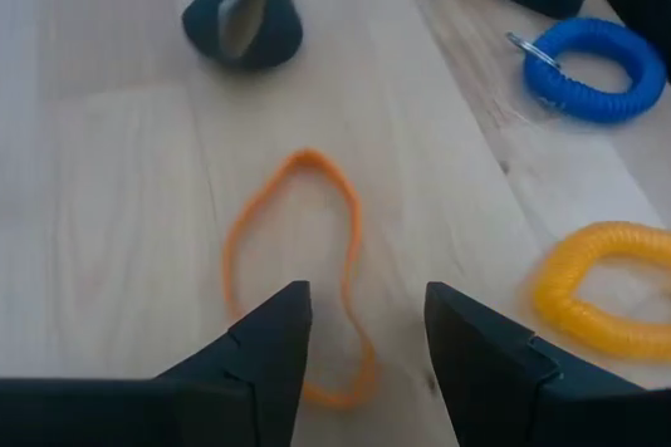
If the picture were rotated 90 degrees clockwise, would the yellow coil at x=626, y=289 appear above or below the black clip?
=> Below.
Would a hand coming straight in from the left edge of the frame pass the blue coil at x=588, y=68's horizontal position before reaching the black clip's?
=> No.
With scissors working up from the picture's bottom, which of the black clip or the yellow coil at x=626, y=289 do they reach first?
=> The yellow coil.
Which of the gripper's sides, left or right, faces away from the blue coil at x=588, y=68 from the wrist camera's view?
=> Left.
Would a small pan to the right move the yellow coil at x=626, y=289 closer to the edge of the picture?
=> No.
